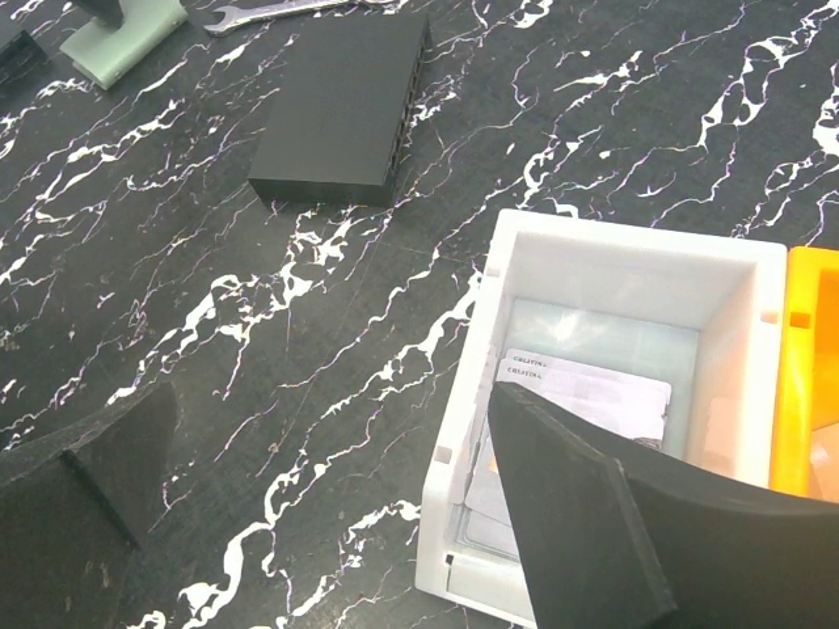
The forward offset of the white bin at pixel (648, 302) from the gripper's fingertips along the tool axis is 11 centimeters.
The horizontal offset in the image from the tool tip to the orange bin at pixel (837, 343) is 25 centimeters to the right.
Taken left-right from the claw, the white bin at pixel (648, 302) is located 17 centimeters to the right.
The fingertips would draw even with the orange bin at pixel (837, 343) after a forward move of 8 centimeters.
